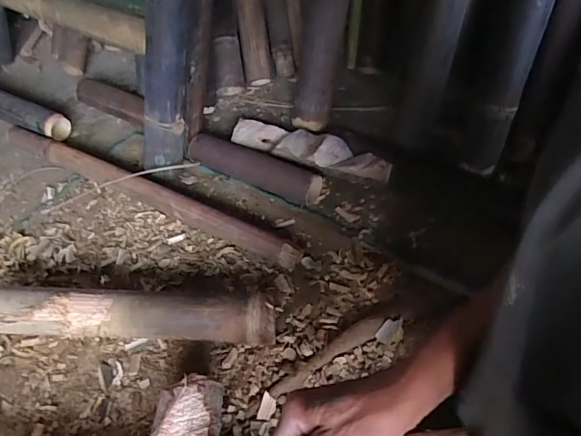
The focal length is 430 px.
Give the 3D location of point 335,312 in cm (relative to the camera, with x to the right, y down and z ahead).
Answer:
(6.1, 13.0, 59.7)

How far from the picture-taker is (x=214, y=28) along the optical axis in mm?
851

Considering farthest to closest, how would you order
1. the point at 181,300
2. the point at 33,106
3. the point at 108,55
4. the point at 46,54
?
the point at 46,54 > the point at 108,55 > the point at 33,106 > the point at 181,300

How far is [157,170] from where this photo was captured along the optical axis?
0.734 m

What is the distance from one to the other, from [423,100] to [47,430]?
2.332 feet

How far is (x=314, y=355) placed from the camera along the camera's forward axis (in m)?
0.549

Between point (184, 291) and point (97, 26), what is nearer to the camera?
point (184, 291)

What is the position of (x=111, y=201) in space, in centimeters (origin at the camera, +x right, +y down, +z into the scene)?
(-31.6, -3.0, 74.4)

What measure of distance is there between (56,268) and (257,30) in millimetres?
636

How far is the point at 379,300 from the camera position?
0.603 metres

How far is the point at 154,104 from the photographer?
68.7cm

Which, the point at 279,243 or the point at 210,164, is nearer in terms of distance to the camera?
the point at 279,243

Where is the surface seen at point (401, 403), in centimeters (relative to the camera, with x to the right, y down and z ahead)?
(8.3, 13.9, 32.7)

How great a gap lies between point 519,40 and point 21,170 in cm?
89.4

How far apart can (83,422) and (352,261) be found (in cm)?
41.2

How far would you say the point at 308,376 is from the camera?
1.759 feet

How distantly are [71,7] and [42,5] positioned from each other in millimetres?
65

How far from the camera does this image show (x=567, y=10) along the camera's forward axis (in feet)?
2.031

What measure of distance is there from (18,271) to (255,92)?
57.7cm

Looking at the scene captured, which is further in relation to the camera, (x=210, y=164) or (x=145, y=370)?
(x=210, y=164)

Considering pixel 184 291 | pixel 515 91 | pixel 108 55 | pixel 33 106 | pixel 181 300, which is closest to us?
pixel 181 300

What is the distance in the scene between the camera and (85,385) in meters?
0.540

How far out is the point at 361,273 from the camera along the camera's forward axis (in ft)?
2.066
